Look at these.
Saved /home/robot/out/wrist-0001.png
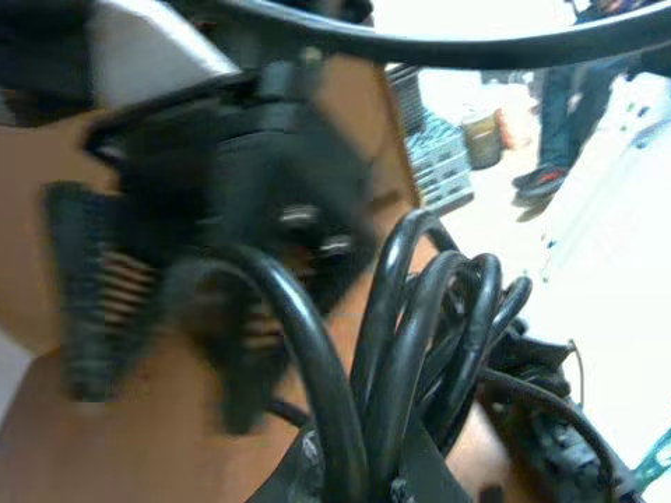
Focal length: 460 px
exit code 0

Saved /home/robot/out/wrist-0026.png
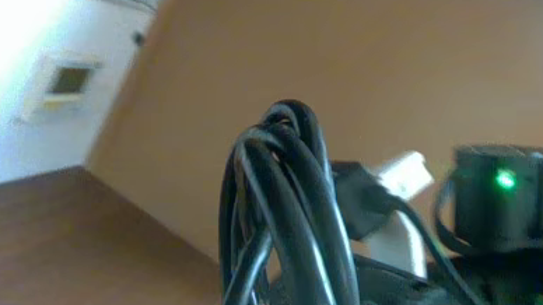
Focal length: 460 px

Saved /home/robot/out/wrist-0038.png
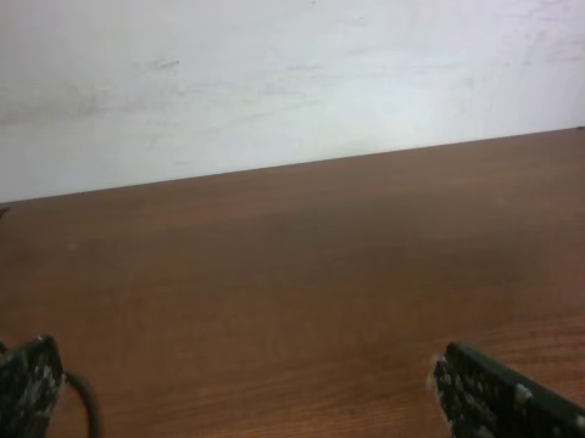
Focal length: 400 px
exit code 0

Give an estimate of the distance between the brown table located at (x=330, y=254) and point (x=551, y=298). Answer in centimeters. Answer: 19.5 cm
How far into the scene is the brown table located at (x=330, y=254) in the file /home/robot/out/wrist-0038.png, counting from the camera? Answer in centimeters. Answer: 42.4 cm
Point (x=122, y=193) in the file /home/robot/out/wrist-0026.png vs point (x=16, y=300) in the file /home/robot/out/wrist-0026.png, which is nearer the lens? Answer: point (x=16, y=300) in the file /home/robot/out/wrist-0026.png
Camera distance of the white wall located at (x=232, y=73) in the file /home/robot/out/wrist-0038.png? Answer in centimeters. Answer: 55.8 cm
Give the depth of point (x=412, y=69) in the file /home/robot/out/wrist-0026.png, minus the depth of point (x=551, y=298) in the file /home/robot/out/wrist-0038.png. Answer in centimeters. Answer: 43.8 cm
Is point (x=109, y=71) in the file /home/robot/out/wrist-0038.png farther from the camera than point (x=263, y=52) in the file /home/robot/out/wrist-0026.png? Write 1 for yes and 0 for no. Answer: 0
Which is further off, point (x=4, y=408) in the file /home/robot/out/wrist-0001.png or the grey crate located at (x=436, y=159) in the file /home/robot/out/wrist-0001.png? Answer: the grey crate located at (x=436, y=159) in the file /home/robot/out/wrist-0001.png
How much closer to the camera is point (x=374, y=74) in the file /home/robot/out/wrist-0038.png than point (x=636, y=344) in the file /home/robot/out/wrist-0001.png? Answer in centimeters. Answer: 76.2 cm
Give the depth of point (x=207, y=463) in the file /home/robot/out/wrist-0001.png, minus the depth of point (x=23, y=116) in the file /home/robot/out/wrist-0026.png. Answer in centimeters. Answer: -21.9 cm
